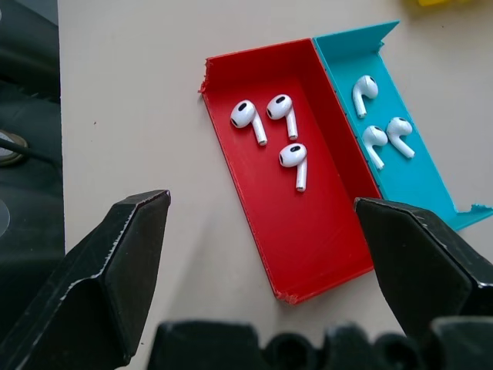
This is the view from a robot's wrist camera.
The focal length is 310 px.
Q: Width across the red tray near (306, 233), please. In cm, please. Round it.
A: Roughly 8 cm.
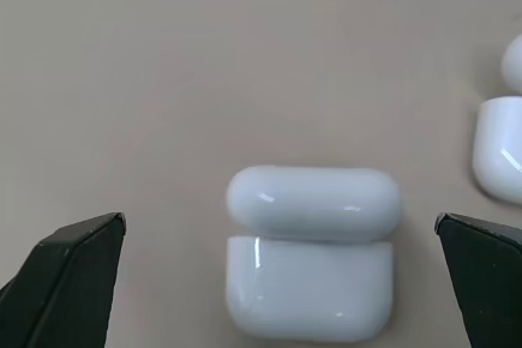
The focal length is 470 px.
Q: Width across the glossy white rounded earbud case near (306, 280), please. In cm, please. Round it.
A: Roughly 4 cm.
